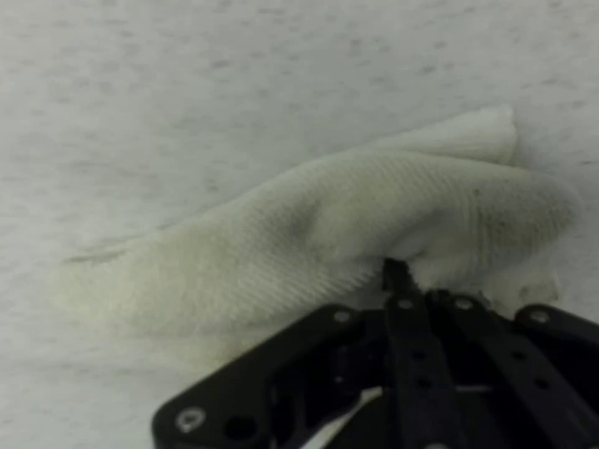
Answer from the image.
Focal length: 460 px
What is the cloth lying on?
A pale, speckled surface
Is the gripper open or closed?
Looks closed, or nearly so
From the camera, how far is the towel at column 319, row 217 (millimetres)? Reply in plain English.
The towel at column 319, row 217 sits 149 millimeters from the camera.
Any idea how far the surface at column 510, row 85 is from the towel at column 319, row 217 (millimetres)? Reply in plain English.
From the surface at column 510, row 85 to the towel at column 319, row 217 it is 77 millimeters.
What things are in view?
White cloth, black gripper, speckled pale surface
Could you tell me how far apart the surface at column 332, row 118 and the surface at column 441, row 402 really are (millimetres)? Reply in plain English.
Going straight from the surface at column 332, row 118 to the surface at column 441, row 402 covers 96 millimeters.
